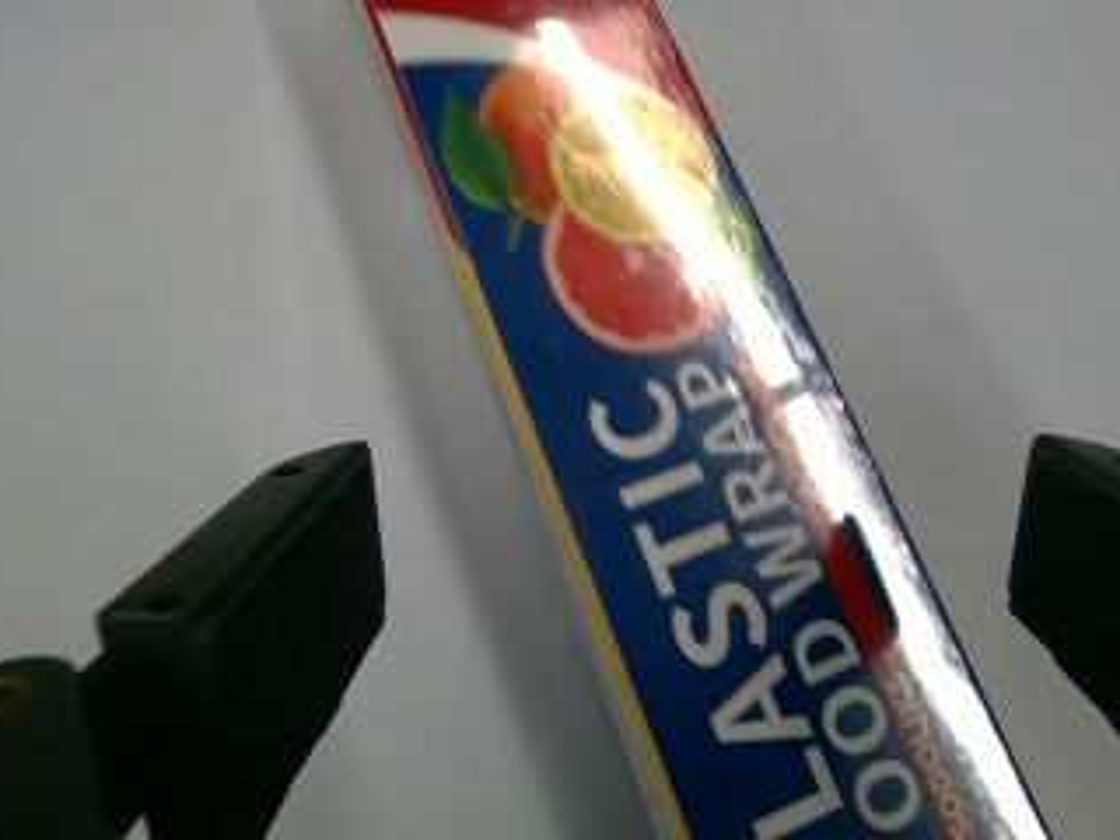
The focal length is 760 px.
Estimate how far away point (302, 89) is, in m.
0.192
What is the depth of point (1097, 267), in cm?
20.1
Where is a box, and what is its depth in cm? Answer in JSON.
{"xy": [799, 708], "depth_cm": 11.2}
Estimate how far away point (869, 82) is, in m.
0.208
